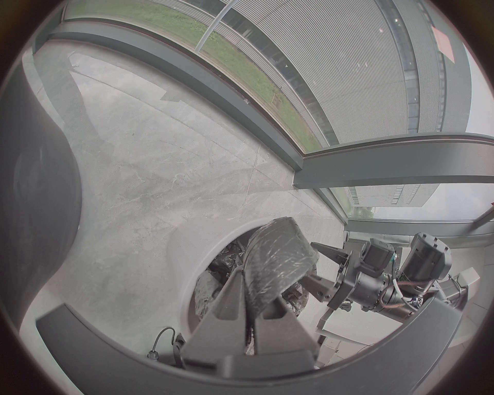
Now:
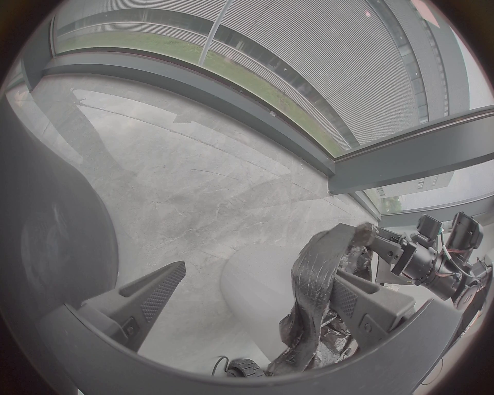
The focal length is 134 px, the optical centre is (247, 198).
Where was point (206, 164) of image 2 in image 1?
[171, 137]
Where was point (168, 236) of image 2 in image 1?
[126, 197]
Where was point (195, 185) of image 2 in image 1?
[157, 154]
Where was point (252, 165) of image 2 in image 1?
[216, 145]
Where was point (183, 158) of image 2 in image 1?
[151, 129]
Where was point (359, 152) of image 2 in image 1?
[332, 151]
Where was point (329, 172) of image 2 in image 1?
[297, 166]
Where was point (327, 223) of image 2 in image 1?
[286, 214]
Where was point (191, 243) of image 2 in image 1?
[145, 207]
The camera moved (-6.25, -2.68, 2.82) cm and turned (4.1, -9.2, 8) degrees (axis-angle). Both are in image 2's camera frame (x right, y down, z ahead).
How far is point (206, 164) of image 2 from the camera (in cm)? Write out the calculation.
Same point in image 1: (171, 137)
Lens distortion: too large to triangulate
Depth by eye ≈ 29.7 cm
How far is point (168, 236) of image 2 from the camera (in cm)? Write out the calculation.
Same point in image 1: (126, 197)
Lens distortion: too large to triangulate
Depth by eye ≈ 23.8 cm
